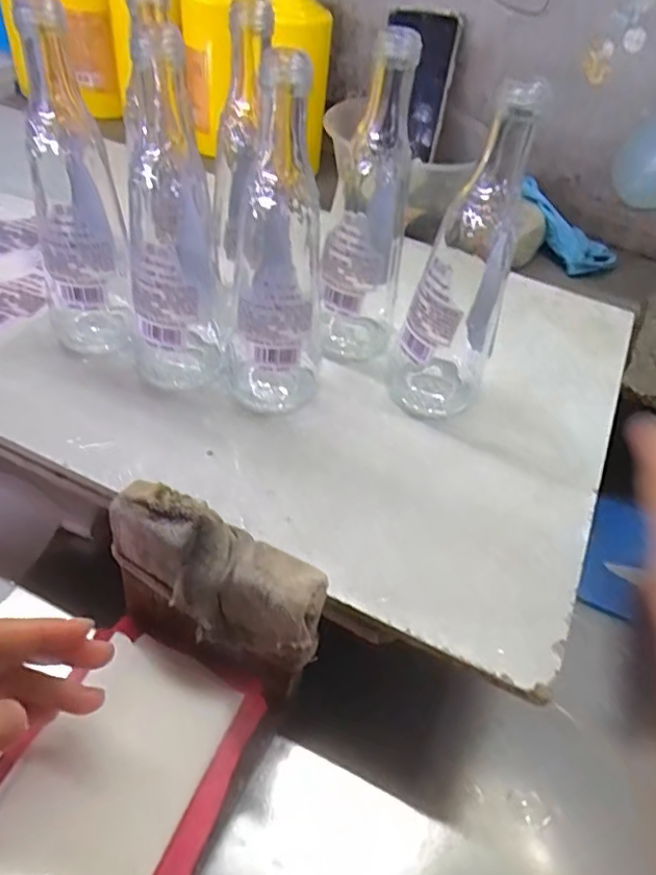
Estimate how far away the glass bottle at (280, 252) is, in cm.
37.4
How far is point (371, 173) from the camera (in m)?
0.391
